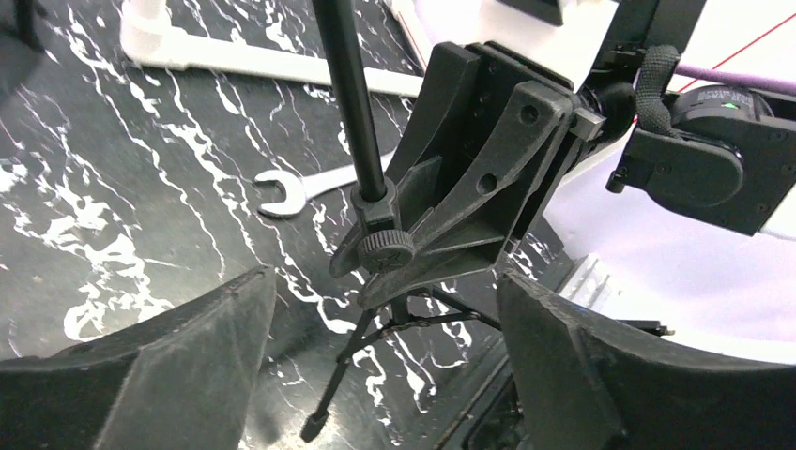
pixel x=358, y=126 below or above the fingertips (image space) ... above
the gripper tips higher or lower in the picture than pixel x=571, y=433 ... higher
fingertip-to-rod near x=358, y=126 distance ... 55 mm
